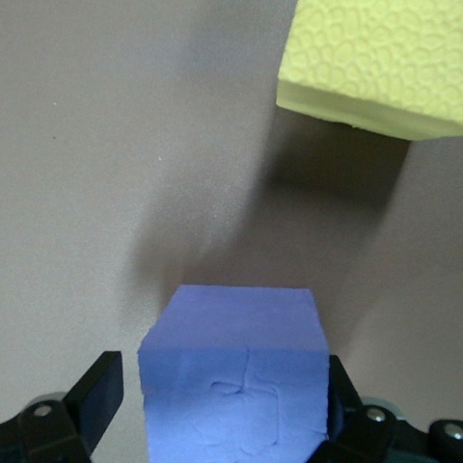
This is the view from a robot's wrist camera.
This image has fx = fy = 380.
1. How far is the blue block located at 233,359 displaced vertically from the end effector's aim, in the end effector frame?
I'd say 26 millimeters up.
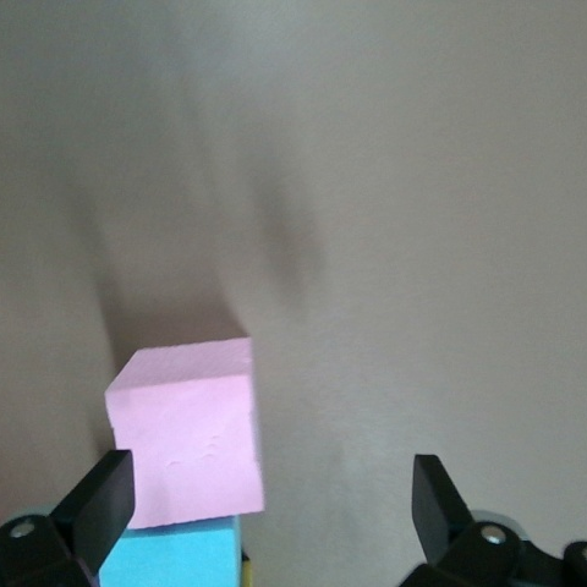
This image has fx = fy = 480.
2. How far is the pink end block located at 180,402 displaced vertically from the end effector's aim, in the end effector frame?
I'd say 17 millimeters up.
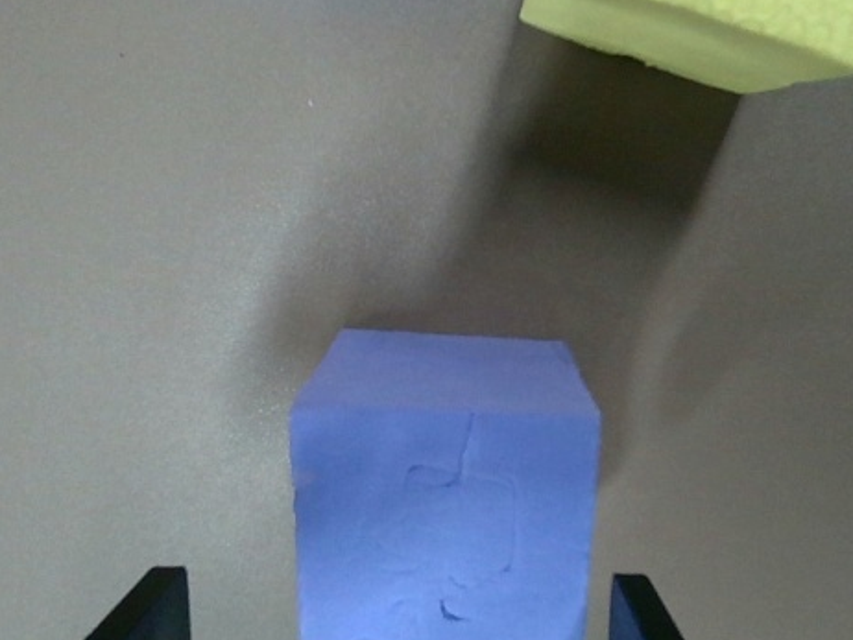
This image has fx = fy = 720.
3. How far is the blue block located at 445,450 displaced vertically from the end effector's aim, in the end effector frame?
I'd say 41 millimeters up.
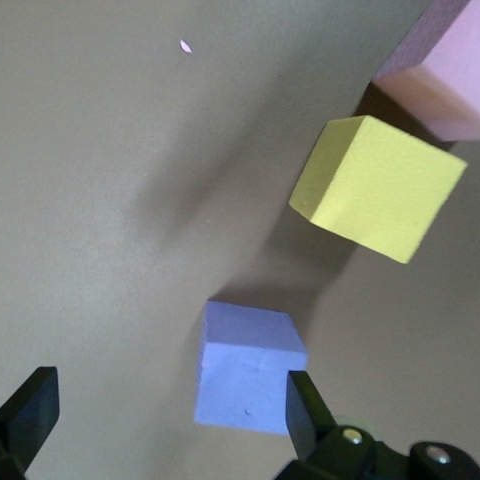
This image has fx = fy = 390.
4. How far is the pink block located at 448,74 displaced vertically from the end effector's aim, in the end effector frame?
I'd say 143 millimeters up.
